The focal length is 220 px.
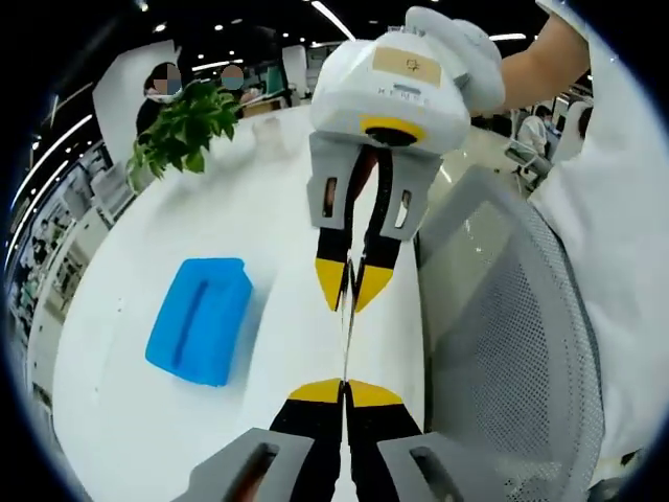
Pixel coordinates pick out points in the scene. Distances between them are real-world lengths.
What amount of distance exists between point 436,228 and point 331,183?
0.228m

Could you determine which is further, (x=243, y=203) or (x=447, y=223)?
(x=243, y=203)

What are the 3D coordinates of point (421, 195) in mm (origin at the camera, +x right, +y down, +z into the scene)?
(48, -49, 130)

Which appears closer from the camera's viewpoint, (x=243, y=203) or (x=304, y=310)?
(x=304, y=310)

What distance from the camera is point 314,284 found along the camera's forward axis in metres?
0.300

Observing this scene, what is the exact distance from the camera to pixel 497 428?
4.79 inches

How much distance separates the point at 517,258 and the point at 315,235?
0.975 feet

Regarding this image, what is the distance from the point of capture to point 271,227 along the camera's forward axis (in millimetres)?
382

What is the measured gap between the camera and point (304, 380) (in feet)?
0.730

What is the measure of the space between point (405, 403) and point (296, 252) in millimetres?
261

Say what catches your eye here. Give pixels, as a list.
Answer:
- tweezers (346, 336)
- grey mesh chair (502, 313)

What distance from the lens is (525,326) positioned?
15.5cm

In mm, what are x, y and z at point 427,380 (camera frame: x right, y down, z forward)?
(101, 137, 242)

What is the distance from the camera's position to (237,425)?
0.187 m

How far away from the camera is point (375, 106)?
6.0 centimetres

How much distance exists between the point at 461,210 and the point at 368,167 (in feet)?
0.613

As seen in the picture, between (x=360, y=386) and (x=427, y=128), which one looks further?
(x=360, y=386)

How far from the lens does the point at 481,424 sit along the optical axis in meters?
0.140
